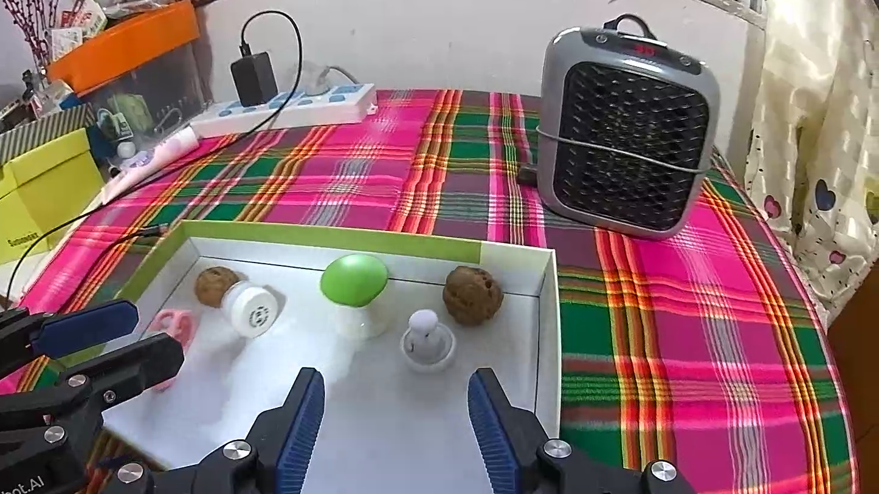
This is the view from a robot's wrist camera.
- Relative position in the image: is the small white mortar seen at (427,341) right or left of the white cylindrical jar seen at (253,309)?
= right
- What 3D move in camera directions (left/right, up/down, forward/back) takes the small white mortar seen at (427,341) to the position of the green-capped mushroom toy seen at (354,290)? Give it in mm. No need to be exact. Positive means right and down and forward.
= (-33, -23, +10)
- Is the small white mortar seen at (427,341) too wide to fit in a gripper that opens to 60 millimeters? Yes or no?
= No.
